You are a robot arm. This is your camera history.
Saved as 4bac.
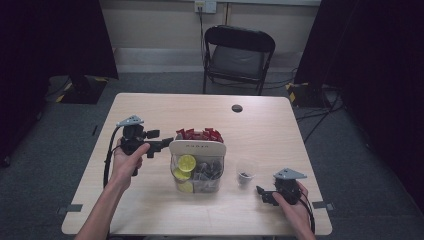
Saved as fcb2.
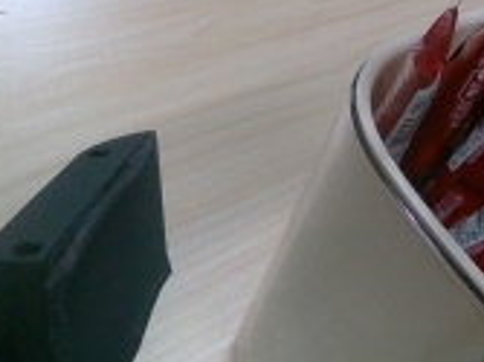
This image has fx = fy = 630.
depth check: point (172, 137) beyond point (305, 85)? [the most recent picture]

no

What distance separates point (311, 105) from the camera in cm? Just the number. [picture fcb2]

34.0

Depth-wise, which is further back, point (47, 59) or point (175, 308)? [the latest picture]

point (47, 59)

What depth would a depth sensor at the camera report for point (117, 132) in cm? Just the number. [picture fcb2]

29.7

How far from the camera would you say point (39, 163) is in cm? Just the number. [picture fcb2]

27.8

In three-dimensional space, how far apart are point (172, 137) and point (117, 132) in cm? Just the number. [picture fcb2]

2.5

